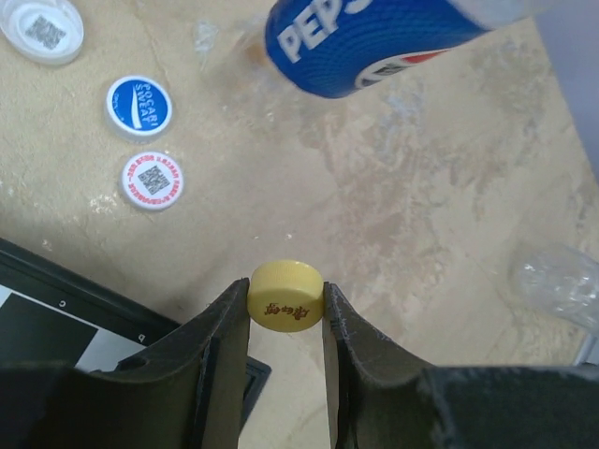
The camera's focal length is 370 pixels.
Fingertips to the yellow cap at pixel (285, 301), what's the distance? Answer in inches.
0.8 in.
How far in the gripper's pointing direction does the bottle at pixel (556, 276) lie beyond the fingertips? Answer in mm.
115 mm.
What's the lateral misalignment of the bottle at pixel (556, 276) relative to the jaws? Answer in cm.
25.2 cm right.
